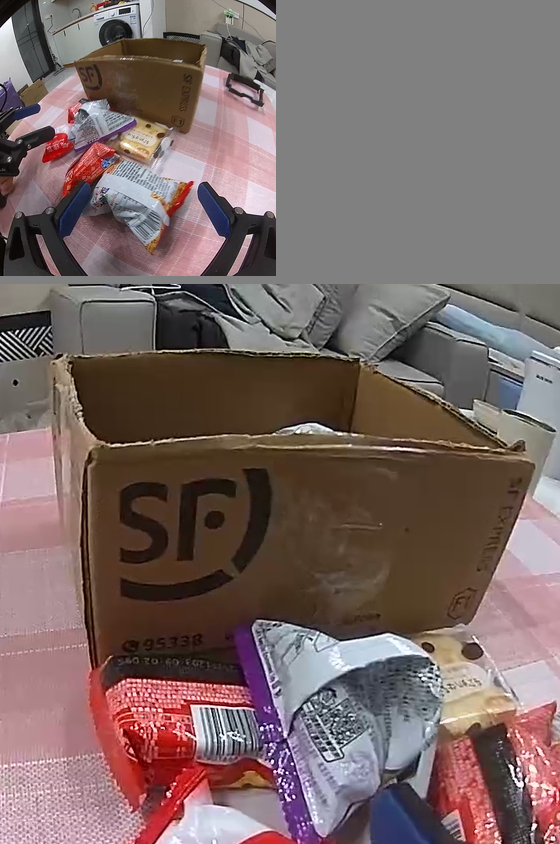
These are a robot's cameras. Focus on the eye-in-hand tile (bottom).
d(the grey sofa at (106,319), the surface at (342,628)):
142.8cm.
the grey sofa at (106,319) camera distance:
134.9cm.
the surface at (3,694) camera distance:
22.4cm.
